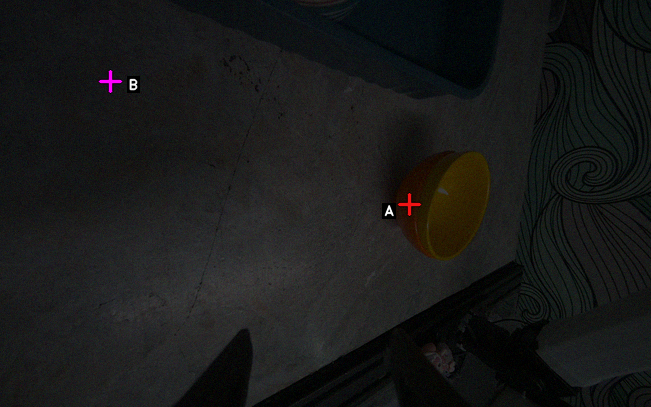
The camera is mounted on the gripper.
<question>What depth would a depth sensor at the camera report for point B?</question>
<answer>It's roughly 13.8 centimeters from the lens.</answer>
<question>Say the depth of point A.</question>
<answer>Depth: 23.8 centimeters.</answer>
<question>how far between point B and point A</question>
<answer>Close to 25.1 centimeters.</answer>
